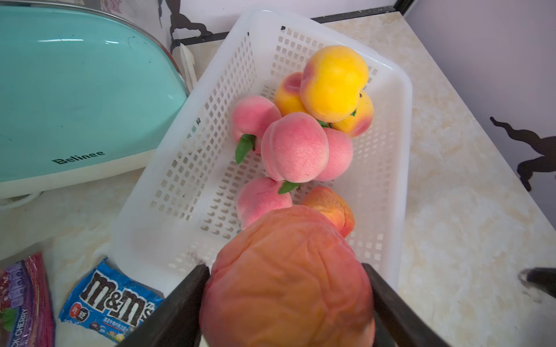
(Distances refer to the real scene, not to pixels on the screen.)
[INFO] the point at <59, 28>–the point at <365, 48> distance: 12.9 inches
[INFO] distance camera to the point at <484, 322>: 12.1 inches
[INFO] the point at <404, 160> range from camera: 9.8 inches
[INFO] depth reading for the point at <59, 28>: 4.7 inches
[INFO] lens-to-point at <137, 208> distance: 6.5 inches
[INFO] sensor-to-point at <365, 48> distance: 11.4 inches
